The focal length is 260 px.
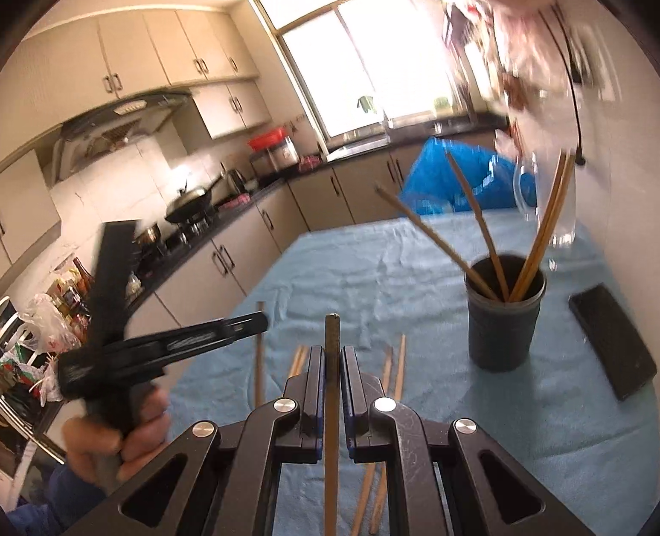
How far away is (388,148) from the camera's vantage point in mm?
1342

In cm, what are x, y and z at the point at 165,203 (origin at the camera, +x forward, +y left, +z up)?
(144.6, 107.5, 44.5)

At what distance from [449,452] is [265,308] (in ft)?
1.516

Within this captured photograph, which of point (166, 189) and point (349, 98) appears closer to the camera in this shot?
point (166, 189)

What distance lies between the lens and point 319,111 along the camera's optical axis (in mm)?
1943

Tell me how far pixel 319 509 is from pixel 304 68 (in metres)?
2.473

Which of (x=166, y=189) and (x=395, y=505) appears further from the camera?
(x=166, y=189)

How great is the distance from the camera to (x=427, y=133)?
1.250 meters

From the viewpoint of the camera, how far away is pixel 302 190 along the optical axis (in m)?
1.705

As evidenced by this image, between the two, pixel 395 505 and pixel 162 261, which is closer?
pixel 395 505

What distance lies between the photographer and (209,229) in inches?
48.30

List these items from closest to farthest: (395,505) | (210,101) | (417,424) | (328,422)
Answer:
(395,505) → (417,424) → (328,422) → (210,101)

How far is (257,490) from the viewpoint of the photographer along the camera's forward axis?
43mm

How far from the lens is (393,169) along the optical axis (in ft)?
4.594

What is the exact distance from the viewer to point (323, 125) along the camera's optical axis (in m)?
2.007

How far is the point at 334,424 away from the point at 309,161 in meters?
1.923

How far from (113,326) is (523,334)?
31.2 centimetres

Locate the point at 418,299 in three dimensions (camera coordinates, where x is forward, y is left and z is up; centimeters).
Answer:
(36.2, -12.8, -4.5)

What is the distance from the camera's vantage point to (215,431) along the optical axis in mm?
62

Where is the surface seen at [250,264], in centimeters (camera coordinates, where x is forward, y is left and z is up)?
(137.8, 42.9, 2.4)

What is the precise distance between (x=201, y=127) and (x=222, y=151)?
1.490 feet

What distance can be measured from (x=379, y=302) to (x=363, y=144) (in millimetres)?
1541

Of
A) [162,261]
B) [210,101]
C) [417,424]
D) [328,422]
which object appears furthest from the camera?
[210,101]
